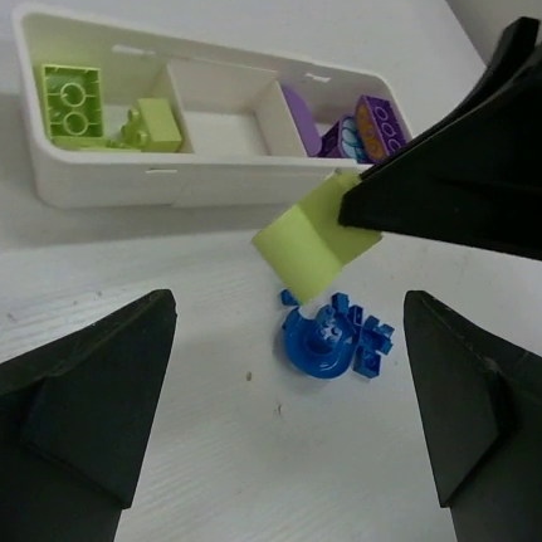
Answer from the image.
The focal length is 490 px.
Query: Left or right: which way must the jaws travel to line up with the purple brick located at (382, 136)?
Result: Right.
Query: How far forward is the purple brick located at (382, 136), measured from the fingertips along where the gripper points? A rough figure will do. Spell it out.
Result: Two hundred thirty-five millimetres.
